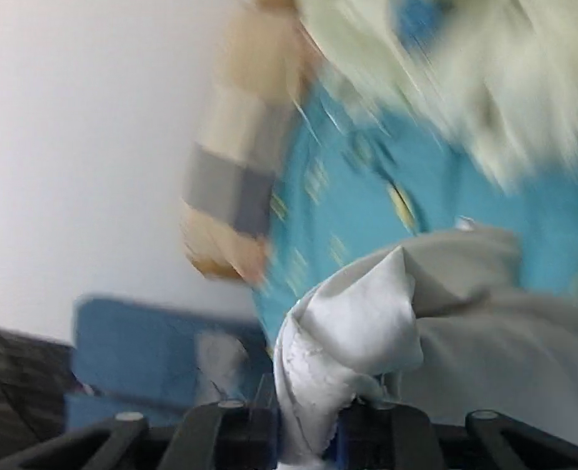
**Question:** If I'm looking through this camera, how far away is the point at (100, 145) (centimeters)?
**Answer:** Approximately 130.8 centimeters.

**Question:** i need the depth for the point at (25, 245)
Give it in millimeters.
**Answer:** 1366 millimeters or so.

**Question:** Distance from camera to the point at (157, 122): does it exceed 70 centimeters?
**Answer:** yep

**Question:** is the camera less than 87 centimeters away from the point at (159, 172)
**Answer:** nope

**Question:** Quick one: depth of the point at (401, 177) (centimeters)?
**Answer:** Around 57.8 centimeters.

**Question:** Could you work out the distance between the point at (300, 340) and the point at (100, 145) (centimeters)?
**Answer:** 136.0 centimeters

